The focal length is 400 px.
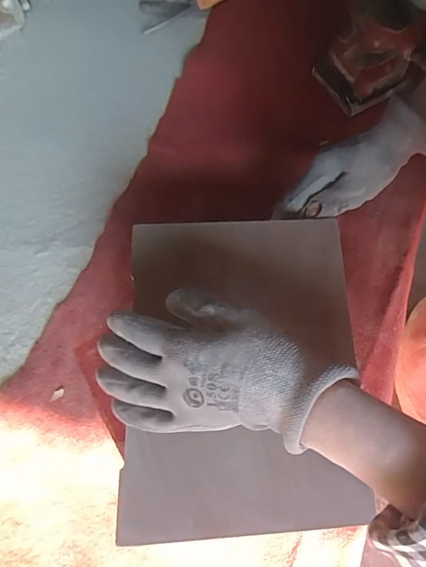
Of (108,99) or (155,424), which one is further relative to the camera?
(108,99)

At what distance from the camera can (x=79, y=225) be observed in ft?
1.844

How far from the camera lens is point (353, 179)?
0.372 metres

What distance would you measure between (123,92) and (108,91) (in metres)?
0.022

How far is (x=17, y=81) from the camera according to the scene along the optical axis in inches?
26.70

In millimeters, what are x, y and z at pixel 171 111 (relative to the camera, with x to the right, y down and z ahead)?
(-46, -240, 609)

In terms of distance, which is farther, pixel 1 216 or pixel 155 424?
pixel 1 216

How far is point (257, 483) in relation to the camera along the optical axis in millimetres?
297

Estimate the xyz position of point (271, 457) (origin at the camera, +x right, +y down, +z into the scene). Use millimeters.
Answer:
(52, 143, 304)

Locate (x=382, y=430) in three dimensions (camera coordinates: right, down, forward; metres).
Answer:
(0.100, 0.086, 0.208)

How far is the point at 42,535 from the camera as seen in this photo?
0.413 m

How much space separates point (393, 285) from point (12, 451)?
47.0cm

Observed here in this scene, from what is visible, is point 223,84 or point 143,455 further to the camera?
point 223,84

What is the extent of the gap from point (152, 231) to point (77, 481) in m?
0.271

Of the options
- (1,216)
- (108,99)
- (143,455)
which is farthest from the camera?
(108,99)

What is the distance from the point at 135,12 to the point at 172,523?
0.751 meters

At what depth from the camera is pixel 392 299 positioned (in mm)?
461

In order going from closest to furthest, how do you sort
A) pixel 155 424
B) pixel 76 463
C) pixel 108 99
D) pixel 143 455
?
pixel 155 424
pixel 143 455
pixel 76 463
pixel 108 99

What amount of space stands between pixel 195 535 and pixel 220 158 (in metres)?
0.456

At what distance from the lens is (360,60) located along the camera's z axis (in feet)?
1.764

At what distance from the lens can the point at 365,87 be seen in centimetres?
55.7

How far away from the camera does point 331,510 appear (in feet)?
0.902

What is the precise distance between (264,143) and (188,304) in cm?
37.7
